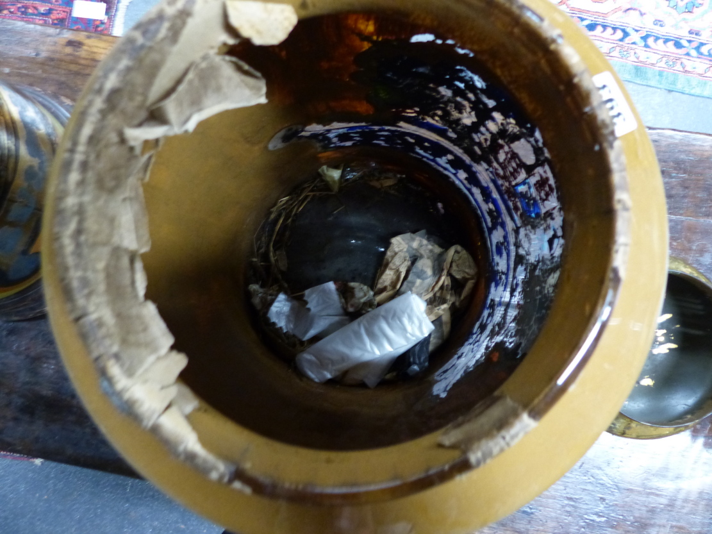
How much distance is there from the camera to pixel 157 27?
0.26m

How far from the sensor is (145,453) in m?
0.27

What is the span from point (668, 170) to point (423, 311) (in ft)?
1.10

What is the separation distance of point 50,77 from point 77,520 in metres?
0.69

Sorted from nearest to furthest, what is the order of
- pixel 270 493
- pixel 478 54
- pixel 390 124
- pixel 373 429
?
pixel 270 493
pixel 478 54
pixel 373 429
pixel 390 124

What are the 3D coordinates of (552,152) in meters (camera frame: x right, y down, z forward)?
(0.15, -0.09, 0.33)

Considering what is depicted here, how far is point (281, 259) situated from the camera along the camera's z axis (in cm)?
63

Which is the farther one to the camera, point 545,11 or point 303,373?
point 303,373

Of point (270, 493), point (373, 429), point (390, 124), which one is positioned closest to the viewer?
point (270, 493)

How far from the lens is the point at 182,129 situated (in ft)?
0.97

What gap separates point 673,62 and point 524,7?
2.80ft

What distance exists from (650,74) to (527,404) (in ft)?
3.02

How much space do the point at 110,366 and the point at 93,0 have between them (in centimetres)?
93

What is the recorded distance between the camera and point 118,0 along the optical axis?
86cm

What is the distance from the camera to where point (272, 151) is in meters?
0.50

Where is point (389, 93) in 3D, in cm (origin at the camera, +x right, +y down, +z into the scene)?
(3, -18, 46)

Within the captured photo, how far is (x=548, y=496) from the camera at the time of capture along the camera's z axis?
0.54m

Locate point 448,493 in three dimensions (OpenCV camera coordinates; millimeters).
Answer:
(57, 138, 270)

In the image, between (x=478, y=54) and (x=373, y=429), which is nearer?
(x=478, y=54)

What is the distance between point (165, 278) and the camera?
0.40 metres

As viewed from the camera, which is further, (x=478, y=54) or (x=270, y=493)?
(x=478, y=54)

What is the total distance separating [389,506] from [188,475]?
0.41ft

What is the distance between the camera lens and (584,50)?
306mm
